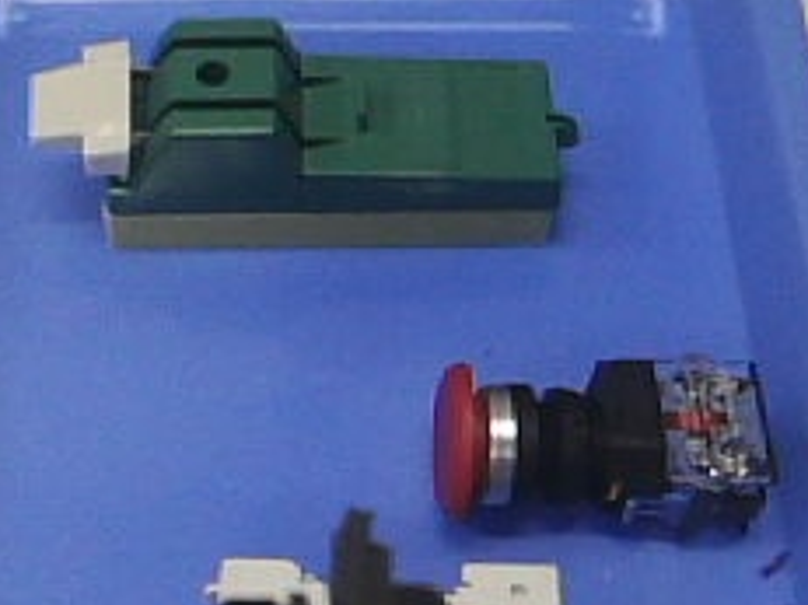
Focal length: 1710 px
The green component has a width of 4.9 cm.
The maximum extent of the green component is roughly 11.5 cm.
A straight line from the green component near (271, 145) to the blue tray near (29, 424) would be 9.2 cm long.
